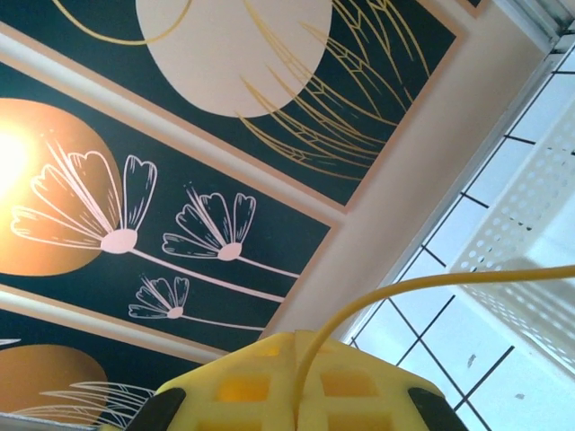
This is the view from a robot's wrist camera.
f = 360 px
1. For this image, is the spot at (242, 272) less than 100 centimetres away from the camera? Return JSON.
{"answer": true}
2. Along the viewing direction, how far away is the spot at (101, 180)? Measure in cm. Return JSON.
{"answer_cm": 50.3}
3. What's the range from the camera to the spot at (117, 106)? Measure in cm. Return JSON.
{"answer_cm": 47.1}
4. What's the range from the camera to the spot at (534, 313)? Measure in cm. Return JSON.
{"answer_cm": 37.8}
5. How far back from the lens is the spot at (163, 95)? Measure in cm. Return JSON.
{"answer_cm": 47.9}
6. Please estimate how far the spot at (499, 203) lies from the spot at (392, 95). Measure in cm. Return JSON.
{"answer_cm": 24.9}
